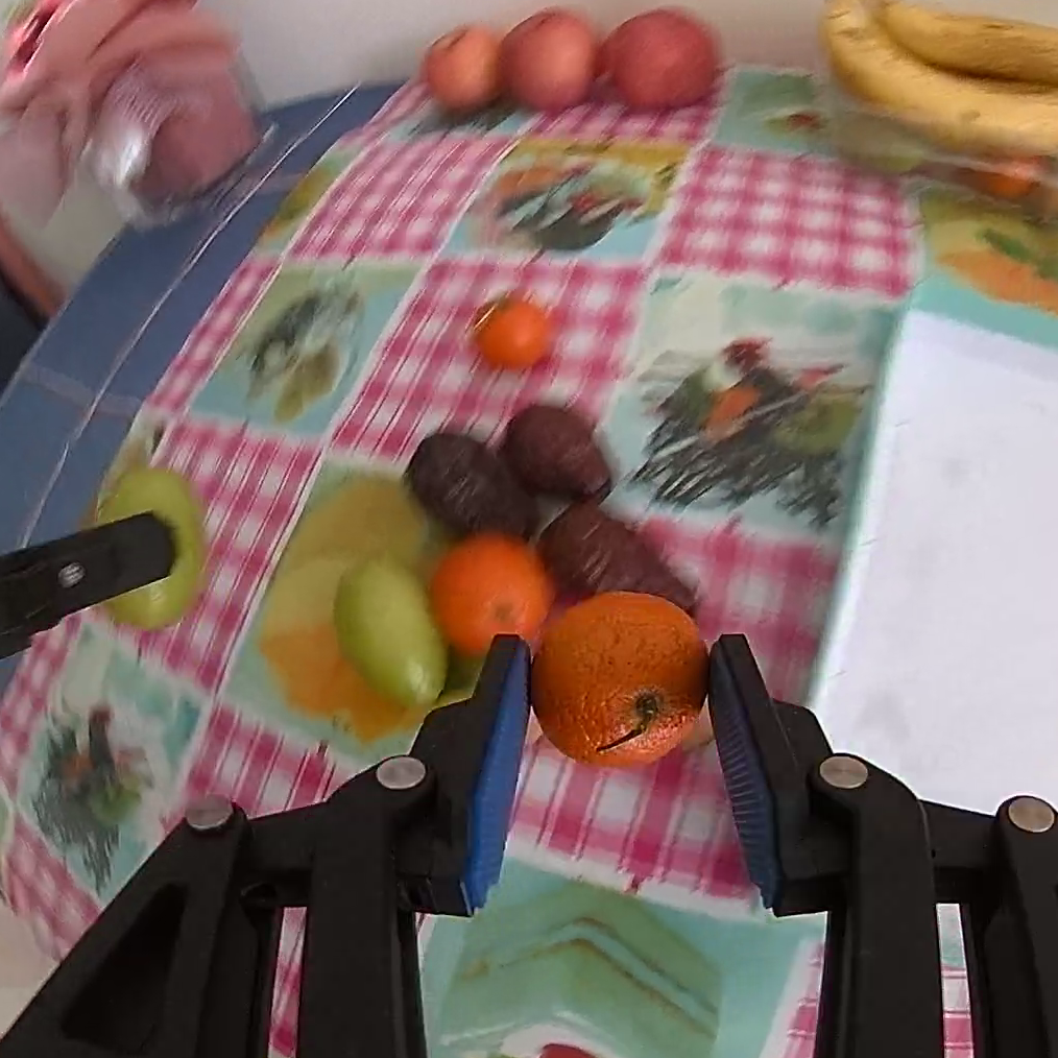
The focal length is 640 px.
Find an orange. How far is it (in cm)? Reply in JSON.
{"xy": [618, 682], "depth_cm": 10.7}
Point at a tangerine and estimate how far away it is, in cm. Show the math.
Location: (513, 329)
Opposite edges: (472, 332), (553, 332)
Apparent span = 553 - 472 = 81 px
Actual span ≈ 3.3 cm
Depth = focal length * actual span / apparent span = 640 * 3.3 / 81 = 26.1 cm
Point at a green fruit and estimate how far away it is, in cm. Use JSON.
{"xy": [381, 611], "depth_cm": 19.0}
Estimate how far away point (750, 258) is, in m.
0.276
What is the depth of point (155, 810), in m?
0.190
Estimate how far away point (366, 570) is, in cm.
19.9
